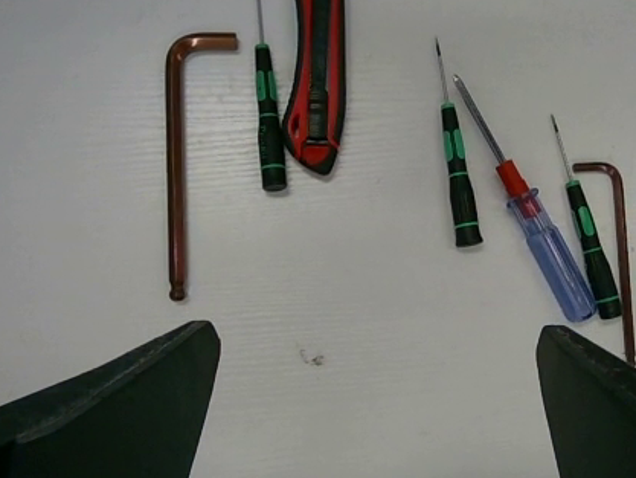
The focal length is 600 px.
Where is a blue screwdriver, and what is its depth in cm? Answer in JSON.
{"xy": [548, 246], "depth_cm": 40.1}
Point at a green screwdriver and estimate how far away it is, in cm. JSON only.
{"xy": [595, 261], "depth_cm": 40.6}
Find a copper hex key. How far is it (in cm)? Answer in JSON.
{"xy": [206, 40], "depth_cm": 39.3}
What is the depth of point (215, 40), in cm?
39.4
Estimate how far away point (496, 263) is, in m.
0.410
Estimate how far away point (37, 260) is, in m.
0.381
